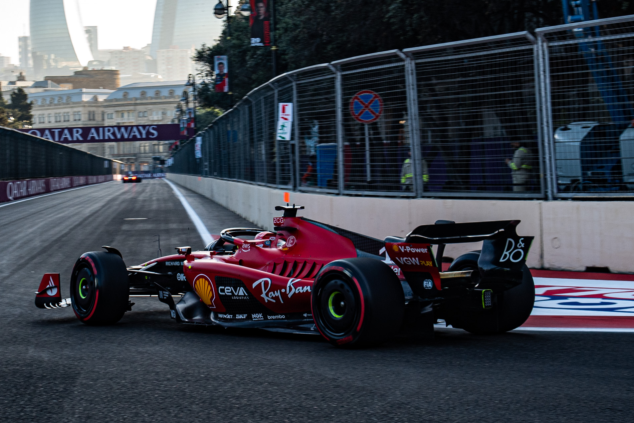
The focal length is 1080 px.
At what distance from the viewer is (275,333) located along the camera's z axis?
25.3 ft

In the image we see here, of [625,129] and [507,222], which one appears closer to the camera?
[507,222]

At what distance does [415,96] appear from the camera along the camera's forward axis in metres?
12.7

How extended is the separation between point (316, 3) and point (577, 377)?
28.2 metres

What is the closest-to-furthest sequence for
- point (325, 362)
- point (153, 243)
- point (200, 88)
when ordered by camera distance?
1. point (325, 362)
2. point (153, 243)
3. point (200, 88)

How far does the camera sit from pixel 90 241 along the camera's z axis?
1739cm

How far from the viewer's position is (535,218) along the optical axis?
38.7 feet

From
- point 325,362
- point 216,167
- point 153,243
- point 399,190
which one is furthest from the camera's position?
point 216,167

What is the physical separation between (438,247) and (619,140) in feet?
11.8

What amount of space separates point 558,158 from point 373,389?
6.64 metres

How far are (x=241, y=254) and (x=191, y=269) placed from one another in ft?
1.54

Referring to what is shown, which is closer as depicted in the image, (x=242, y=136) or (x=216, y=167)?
(x=242, y=136)

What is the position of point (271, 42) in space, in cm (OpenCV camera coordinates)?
(-141, -523, 3333)

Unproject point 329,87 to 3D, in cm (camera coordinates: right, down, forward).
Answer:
(17, -170, 1484)

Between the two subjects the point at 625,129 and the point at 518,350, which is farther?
the point at 625,129

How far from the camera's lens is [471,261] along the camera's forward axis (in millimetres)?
7211

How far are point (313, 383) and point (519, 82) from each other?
6.80 meters

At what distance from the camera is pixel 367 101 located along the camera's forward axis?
539 inches

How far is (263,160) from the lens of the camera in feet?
66.5

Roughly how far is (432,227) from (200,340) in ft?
5.86

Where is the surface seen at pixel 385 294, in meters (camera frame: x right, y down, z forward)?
(0.41, 0.49, 6.64)

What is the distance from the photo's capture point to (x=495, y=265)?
23.0 ft

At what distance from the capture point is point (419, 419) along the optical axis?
16.0ft
